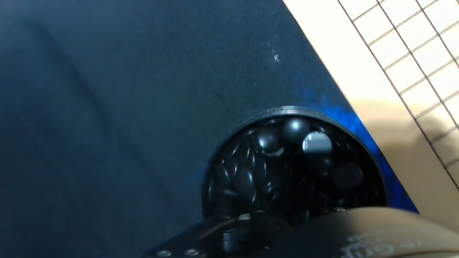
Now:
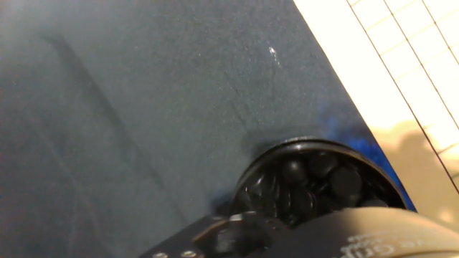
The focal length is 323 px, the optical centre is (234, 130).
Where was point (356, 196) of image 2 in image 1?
[329, 160]
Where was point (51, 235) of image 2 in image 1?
[42, 220]
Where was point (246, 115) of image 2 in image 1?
[223, 90]
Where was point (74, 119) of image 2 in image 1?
[57, 104]
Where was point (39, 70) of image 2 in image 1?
[21, 58]
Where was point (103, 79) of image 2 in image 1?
[83, 63]
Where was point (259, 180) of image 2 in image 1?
[235, 149]
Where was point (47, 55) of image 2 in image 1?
[29, 43]
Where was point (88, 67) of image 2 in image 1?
[68, 51]
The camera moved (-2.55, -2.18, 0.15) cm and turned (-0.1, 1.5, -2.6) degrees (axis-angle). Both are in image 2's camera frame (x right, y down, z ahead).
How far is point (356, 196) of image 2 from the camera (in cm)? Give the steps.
In image 1: (329, 160)
Lens distortion: small
Corrected for the turn = (329, 160) rotated by (0.1, -1.5, 2.6) degrees = (318, 163)
Disparity in x = 318 - 356 = -38 px
Pixels from centre = 318 - 234 = 84 px
Depth = (focal length * move right - pixels from centre * move ahead) / disparity = (323 * (-2.55) - 84 * 0.15) / (-38) = (-823.65 - 12.6) / (-38) = -836.25 / (-38) = 22.0 cm
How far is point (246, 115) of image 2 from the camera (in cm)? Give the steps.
In image 1: (223, 90)
Lens distortion: small
Corrected for the turn = (223, 90) rotated by (0.1, -1.5, 2.6) degrees = (216, 89)
Disparity in x = 216 - 246 = -30 px
Pixels from centre = 216 - 234 = -18 px
Depth = (focal length * move right - pixels from centre * move ahead) / disparity = (323 * (-2.55) - (-18) * 0.15) / (-30) = (-823.65 - (-2.7)) / (-30) = -820.95 / (-30) = 27.4 cm
